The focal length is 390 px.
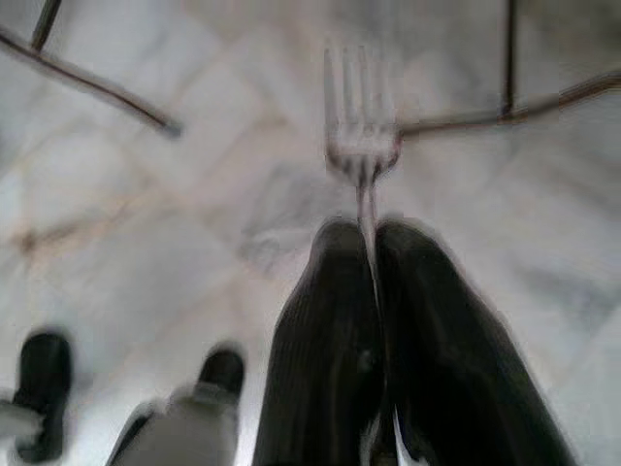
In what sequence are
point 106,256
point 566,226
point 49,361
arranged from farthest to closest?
point 566,226
point 106,256
point 49,361

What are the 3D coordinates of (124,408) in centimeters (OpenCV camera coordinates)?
(-28.2, 27.1, 59.2)

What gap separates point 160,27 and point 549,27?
86.5 centimetres

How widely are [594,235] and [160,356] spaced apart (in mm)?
874

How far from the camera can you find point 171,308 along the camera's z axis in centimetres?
63.0

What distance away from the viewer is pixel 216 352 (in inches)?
24.32

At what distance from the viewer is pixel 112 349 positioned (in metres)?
0.609

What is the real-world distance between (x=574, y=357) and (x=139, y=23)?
1054 mm

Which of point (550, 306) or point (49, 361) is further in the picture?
point (550, 306)

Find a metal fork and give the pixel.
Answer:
(361, 125)

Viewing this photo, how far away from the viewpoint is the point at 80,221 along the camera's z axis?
25.65 inches

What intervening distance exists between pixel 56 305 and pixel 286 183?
1.379ft

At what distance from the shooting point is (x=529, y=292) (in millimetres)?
726

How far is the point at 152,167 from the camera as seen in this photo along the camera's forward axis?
68.5 centimetres

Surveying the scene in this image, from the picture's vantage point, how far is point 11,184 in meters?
0.657

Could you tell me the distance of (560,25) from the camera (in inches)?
35.07

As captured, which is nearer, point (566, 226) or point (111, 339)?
point (111, 339)

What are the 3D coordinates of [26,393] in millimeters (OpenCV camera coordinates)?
(-373, 215, 514)
